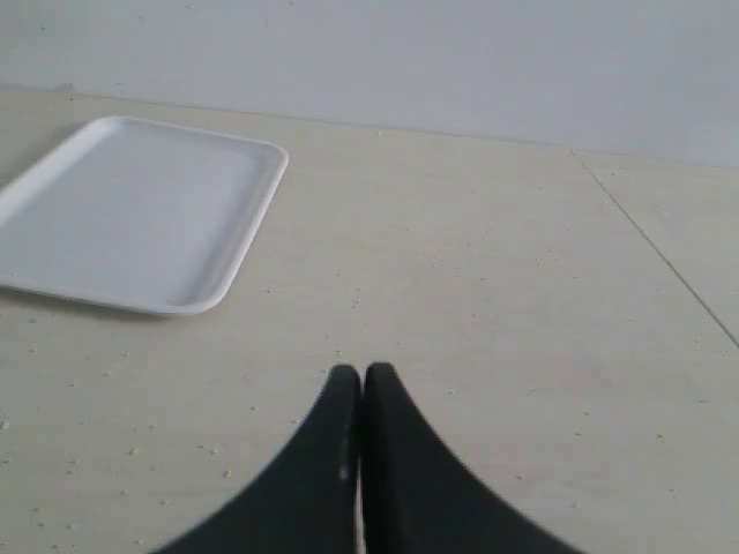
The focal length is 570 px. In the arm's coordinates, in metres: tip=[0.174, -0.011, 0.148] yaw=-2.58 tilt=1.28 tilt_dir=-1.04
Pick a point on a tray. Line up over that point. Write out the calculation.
Tray: pixel (127, 208)
Where the gripper would land: below the picture
Error right in the picture ≈ -0.169 m
Error up in the picture ≈ 0.313 m
Picture right, in the arm's axes = (cos(yaw), sin(yaw)) = (cos(-2.58), sin(-2.58)) = (-0.846, -0.533)
Picture up, in the arm's axes = (-sin(yaw), cos(yaw)) = (0.533, -0.846)
Move = error right * picture right + error up * picture up = -0.169 * (-0.846, -0.533) + 0.313 * (0.533, -0.846) = (0.310, -0.175) m
Target = tip + move = (0.174, -0.011) + (0.310, -0.175) = (0.484, -0.186) m
Length of the move = sqrt(0.310^2 + (-0.175)^2) = 0.356 m
Lined up to begin with (within 0.02 m)? 0.356 >= 0.02, so no
